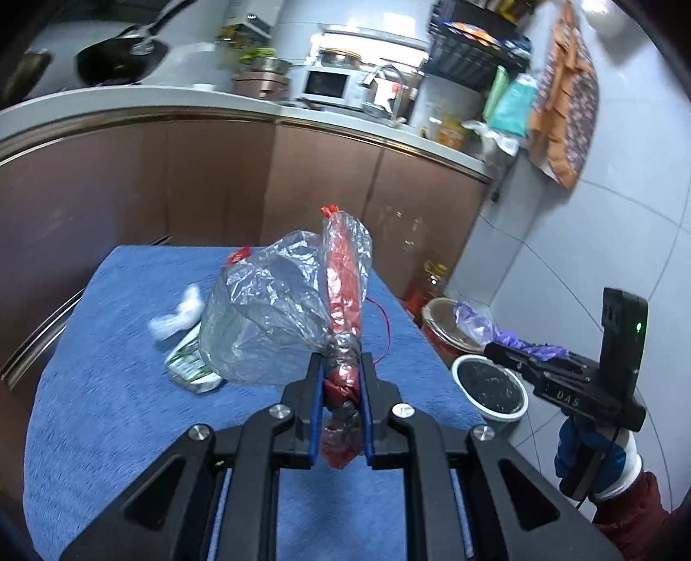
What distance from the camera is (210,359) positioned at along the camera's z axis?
13.4cm

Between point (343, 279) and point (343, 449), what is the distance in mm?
84

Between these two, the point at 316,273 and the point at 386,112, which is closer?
the point at 316,273

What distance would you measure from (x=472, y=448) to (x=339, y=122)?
3.589 ft

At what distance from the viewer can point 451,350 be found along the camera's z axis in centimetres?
77.0

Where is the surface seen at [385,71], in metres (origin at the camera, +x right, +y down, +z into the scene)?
(0.274, -1.372, 1.227)

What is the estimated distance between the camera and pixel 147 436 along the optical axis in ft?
0.623

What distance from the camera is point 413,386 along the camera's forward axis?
347 millimetres

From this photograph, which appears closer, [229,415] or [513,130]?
[229,415]

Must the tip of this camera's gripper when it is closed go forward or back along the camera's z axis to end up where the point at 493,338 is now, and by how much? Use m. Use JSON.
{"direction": "forward", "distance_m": 0.094}

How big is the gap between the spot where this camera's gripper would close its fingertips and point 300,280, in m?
0.046

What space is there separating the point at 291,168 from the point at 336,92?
69.6 centimetres

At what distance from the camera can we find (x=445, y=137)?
122.7cm

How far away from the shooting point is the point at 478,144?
3.839 ft

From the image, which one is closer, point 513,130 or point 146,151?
point 146,151

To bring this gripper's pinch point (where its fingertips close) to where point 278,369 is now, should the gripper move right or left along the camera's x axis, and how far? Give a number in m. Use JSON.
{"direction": "left", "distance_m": 0.033}

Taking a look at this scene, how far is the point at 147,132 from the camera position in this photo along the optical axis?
37.6 centimetres

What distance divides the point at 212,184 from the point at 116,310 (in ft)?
1.804

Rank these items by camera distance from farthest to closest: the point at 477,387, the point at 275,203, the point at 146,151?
the point at 275,203, the point at 477,387, the point at 146,151

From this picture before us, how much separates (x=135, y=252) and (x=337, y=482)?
0.544m

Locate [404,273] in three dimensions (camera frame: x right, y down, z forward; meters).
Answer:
(0.285, -0.075, 1.184)

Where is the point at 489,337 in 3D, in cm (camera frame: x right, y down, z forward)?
(14.2, 4.5, 22.4)

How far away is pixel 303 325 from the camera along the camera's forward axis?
0.408 feet

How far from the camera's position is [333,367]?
10.9 centimetres

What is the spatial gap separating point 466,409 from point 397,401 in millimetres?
314

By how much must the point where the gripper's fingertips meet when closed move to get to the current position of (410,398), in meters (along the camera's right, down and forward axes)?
(0.092, 0.111, 0.199)

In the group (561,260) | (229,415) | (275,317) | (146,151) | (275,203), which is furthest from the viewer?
(275,203)
